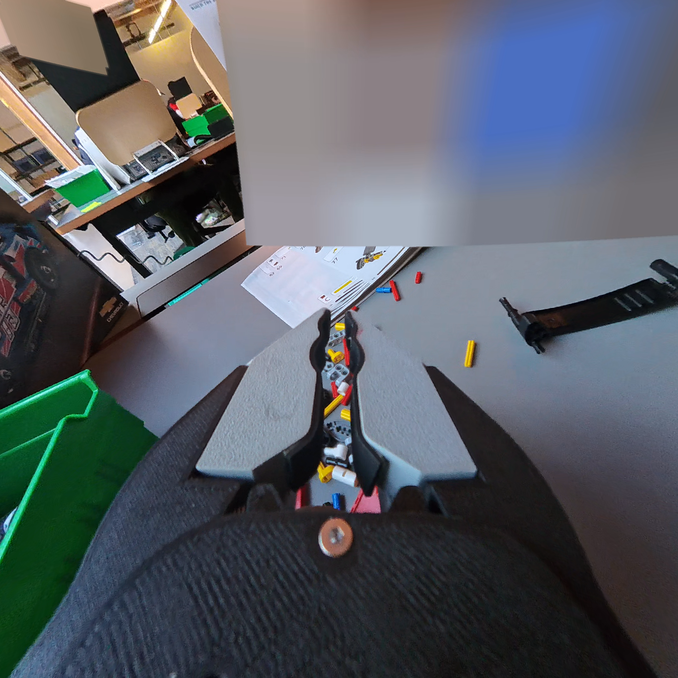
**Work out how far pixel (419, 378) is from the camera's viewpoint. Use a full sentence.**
Relative to the camera, pixel (419, 378) sits at a depth of 9.0 cm.

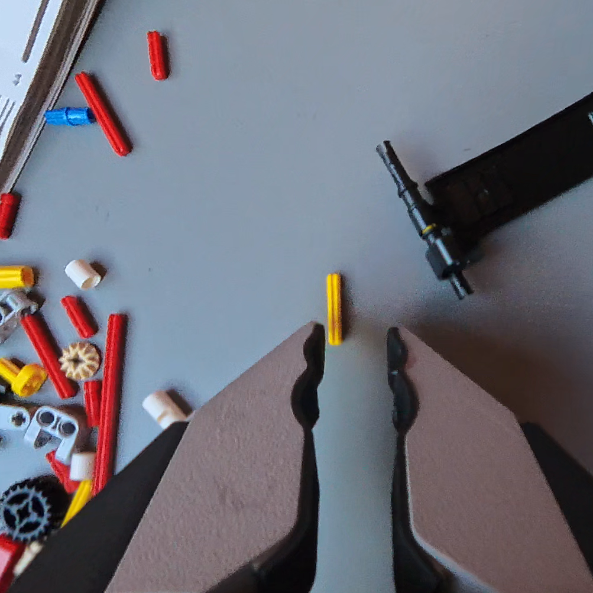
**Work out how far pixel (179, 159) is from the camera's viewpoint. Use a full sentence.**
Relative to the camera, pixel (179, 159) sits at a depth of 18.2 cm.

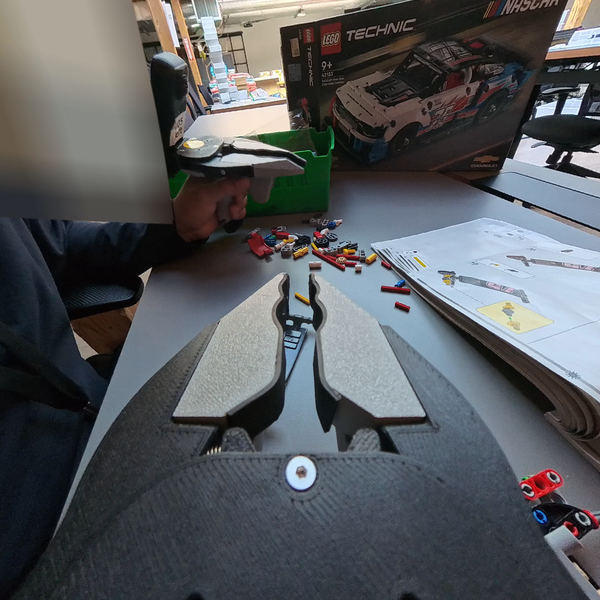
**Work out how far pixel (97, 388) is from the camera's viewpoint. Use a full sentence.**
Relative to the camera, pixel (97, 388) sits at a depth of 27.8 cm.

